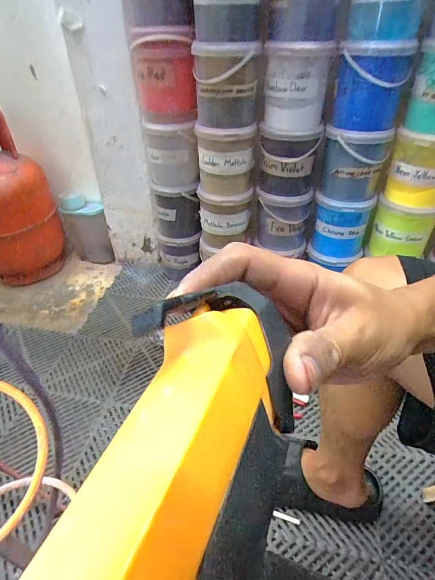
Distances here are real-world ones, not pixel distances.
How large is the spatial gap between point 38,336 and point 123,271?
1.253ft

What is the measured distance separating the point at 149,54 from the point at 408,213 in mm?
760

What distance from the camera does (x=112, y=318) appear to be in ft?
3.50

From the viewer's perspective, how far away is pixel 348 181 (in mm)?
865

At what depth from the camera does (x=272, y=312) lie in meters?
0.15

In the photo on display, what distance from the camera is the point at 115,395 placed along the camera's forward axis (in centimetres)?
86.9

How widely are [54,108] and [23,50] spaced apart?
6.74 inches

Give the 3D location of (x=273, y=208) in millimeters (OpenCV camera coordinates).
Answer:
(154, -222, 962)

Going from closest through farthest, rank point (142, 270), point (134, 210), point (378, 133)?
point (378, 133) → point (134, 210) → point (142, 270)

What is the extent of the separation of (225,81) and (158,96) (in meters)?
0.20

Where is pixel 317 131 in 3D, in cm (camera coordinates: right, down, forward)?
(23.4, -37.3, 82.4)

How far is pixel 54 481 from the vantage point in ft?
1.32

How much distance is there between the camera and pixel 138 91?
903 millimetres

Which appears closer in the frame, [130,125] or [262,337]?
[262,337]

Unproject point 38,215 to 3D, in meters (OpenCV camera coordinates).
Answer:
(-0.568, -0.236, 1.114)

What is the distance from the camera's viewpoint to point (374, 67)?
74.1cm

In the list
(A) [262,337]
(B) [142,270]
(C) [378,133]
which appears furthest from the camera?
(B) [142,270]

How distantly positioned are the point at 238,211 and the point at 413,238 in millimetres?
465

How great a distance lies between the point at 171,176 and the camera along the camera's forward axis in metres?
1.01

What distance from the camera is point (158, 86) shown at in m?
0.91

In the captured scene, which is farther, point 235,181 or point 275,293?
point 235,181

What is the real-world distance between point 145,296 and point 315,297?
38.73 inches

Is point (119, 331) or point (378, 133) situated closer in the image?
point (378, 133)
